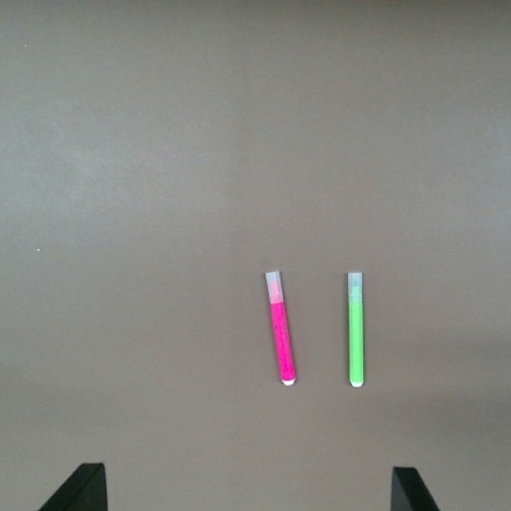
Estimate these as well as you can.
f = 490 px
[request] Straight-line distance, gripper fingertips to the green pen at (353, 278) (centimetres)? Just the number.
[reply] 40.1
[request] I need the distance from the fingertips to the pink pen at (273, 278). Report lengths in centimetres. Just the number.
[reply] 39.6
